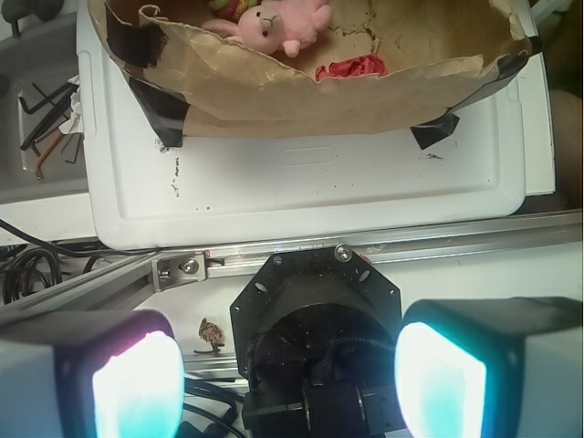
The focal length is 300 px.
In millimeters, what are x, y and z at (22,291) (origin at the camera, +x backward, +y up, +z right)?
(-313, -76, -284)

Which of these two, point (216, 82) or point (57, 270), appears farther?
point (57, 270)

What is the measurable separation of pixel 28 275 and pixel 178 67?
0.999 ft

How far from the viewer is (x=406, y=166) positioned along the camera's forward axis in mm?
287

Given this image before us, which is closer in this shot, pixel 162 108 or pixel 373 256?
pixel 162 108

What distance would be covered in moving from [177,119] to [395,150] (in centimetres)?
19.8

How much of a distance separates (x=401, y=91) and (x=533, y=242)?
0.25m

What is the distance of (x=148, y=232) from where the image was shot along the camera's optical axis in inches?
11.50

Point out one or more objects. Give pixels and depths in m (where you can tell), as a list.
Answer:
- white worktop (310,183): 0.288 m
- rope (228,6)
- metal rail (383,246): 0.293 m
- paper box (346,106): 0.175 m
- bunny (277,26): 0.232 m

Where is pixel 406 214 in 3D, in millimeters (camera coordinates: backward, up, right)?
(-289, 8, 125)

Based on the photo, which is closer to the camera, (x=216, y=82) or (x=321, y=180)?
(x=216, y=82)

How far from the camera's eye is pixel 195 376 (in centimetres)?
32.1

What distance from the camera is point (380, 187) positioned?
11.35 inches

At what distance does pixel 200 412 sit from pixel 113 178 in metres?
0.27

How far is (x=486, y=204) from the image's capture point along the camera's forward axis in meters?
0.29

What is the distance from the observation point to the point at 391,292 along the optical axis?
0.932 ft

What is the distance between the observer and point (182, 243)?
293 millimetres

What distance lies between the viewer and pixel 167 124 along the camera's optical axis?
0.23m
